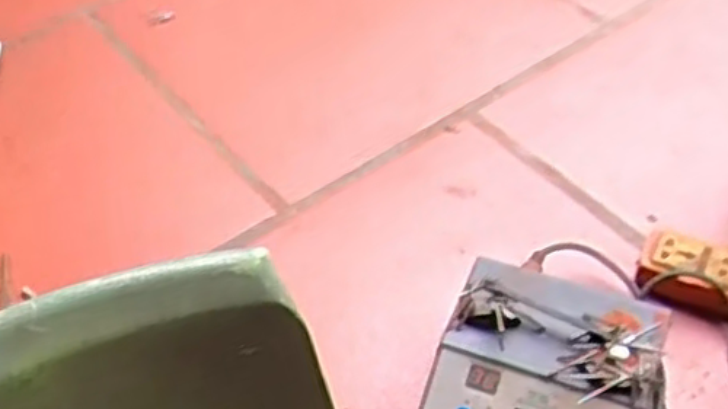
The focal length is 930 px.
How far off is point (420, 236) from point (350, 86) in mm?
244

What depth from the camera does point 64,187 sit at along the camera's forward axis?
1.04 metres

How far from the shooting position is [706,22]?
3.545 ft

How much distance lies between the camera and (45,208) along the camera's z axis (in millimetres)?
1024

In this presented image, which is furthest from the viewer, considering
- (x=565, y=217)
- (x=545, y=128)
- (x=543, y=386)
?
(x=545, y=128)

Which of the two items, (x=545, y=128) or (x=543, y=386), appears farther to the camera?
(x=545, y=128)

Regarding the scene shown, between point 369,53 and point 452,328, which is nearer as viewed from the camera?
point 452,328

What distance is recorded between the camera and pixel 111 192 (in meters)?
1.03

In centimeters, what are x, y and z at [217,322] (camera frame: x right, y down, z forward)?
(-5.7, 4.6, 35.7)

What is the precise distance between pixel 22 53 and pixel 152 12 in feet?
0.56

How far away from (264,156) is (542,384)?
0.42 m

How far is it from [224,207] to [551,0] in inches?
19.75

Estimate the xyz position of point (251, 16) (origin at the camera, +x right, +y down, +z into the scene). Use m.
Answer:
(-0.143, -0.236, 1.175)

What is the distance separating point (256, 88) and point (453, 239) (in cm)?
31.8

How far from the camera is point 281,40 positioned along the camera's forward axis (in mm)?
1154

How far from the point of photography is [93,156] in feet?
3.47

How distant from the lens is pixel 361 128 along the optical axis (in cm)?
105.7

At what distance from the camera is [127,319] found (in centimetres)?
34.2

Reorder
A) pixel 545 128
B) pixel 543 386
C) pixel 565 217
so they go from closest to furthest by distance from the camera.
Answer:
pixel 543 386 → pixel 565 217 → pixel 545 128

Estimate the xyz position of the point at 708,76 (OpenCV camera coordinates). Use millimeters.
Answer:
(377, -140, 1056)

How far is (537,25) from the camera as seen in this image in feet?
3.83

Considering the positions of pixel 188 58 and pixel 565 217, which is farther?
pixel 188 58

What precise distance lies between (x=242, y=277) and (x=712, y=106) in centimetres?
83.1
